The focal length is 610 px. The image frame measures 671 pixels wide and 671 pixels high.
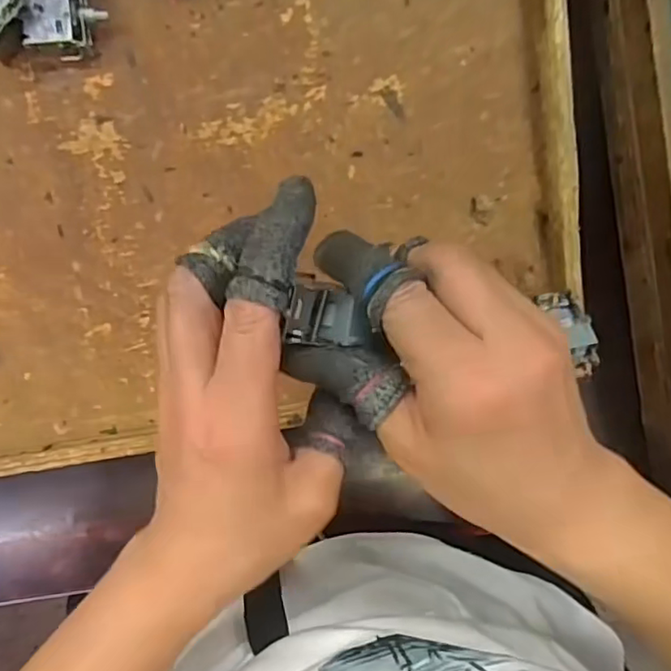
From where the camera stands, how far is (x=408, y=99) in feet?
1.417

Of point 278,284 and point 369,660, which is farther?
point 369,660

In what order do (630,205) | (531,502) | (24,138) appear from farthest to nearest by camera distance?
(630,205), (24,138), (531,502)

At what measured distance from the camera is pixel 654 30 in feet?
1.324

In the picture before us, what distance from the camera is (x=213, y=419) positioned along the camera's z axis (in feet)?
0.706

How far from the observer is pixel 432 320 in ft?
0.735

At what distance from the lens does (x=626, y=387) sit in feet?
1.589

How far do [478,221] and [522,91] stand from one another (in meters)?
0.085

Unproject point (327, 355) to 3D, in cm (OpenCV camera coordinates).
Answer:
(-0.4, 0.9, 24.0)

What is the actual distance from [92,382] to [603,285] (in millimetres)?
388

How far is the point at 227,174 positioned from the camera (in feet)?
1.385

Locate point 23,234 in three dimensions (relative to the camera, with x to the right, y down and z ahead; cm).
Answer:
(-21.4, -6.8, 40.6)

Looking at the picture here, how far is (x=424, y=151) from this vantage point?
17.24 inches

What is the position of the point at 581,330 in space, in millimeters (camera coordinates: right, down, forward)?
(153, 0, 408)

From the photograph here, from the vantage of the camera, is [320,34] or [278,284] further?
[320,34]

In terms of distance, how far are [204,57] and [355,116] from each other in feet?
0.344

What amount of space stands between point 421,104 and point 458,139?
3.4 centimetres

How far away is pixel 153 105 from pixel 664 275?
0.347 m

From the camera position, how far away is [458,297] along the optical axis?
0.747 ft

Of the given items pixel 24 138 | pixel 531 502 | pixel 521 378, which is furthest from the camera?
pixel 24 138

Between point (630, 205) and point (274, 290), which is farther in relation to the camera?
point (630, 205)

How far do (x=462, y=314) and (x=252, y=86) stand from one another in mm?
266

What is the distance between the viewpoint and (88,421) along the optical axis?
42.0 centimetres
